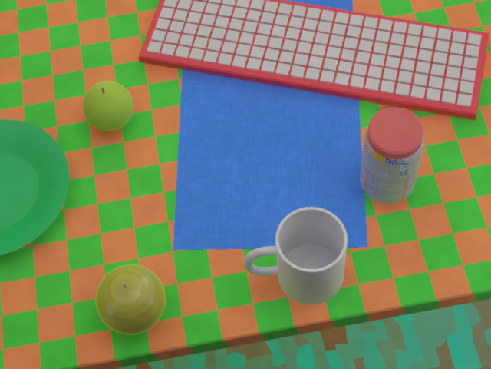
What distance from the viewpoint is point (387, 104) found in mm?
1142

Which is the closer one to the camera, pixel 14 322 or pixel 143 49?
pixel 14 322

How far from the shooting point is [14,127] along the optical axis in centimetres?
113.9

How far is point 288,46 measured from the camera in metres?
1.176

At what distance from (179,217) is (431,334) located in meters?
0.774

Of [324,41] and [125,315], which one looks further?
[324,41]

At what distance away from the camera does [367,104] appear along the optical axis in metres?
1.147

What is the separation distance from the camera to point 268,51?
46.21 inches

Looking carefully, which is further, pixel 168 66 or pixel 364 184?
pixel 168 66

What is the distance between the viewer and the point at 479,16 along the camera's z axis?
1.205 meters

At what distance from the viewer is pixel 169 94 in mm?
1171

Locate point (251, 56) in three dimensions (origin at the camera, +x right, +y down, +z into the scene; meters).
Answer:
(0.007, -0.164, 1.173)

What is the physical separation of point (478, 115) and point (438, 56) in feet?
0.301

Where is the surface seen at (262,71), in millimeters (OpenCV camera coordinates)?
(22, -143, 1161)

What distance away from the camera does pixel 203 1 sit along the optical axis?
4.013 ft

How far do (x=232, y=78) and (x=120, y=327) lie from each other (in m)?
0.370

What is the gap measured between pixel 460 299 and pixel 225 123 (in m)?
0.356
